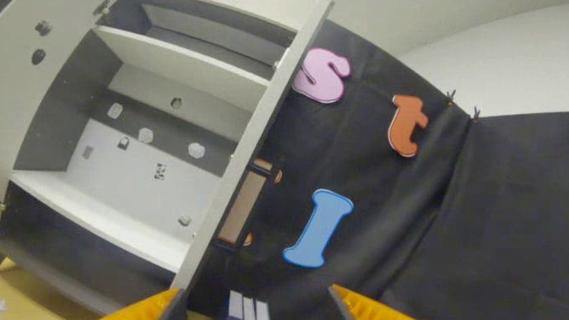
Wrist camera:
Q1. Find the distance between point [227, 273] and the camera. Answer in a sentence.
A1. Seen from the camera, point [227, 273] lies at a depth of 84.8 cm.

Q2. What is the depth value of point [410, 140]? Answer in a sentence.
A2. Seen from the camera, point [410, 140] lies at a depth of 96.7 cm.

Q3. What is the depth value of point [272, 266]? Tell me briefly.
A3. Along the camera's viewing axis, point [272, 266] is 88.5 cm out.

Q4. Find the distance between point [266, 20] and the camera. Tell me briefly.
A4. Measured from the camera, point [266, 20] is 52.2 cm away.

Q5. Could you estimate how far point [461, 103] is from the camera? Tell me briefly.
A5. The depth at point [461, 103] is 118.1 cm.

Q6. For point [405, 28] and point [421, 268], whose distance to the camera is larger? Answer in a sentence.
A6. Checking point [405, 28] against point [421, 268], the farther from the camera turns out to be point [405, 28].

